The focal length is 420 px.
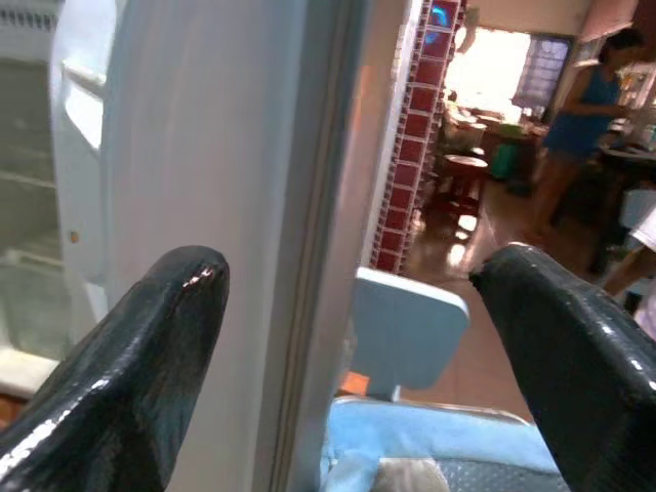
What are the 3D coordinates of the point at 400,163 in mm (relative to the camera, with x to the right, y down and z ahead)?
(158, -171, 911)

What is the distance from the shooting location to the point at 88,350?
62 millimetres

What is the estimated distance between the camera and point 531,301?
83 mm

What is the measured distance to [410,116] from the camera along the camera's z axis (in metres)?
0.882

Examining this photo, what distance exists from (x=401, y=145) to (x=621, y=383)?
88.0 cm

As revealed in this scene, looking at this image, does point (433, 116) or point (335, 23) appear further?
point (433, 116)

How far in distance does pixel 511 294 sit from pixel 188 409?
0.234ft

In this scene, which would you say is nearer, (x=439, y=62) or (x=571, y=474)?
(x=571, y=474)

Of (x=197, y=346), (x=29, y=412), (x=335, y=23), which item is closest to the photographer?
(x=29, y=412)

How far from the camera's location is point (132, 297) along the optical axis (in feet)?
0.239

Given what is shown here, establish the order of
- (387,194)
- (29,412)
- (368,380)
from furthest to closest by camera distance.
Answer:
(387,194), (368,380), (29,412)

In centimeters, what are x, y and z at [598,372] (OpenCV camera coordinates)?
(4.2, 2.0, 6.4)

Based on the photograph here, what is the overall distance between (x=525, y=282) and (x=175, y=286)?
70mm

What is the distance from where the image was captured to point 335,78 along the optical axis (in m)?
0.171

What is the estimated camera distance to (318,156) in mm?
183

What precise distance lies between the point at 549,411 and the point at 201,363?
0.068 m

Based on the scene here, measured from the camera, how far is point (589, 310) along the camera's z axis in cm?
7.0

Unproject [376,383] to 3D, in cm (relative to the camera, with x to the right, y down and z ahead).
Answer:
(8.3, 24.2, 70.7)

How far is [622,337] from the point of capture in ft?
0.210

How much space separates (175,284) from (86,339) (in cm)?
1.7

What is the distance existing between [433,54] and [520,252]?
35.20 inches

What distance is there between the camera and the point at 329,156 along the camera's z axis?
0.182m

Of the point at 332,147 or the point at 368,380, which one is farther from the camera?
the point at 368,380
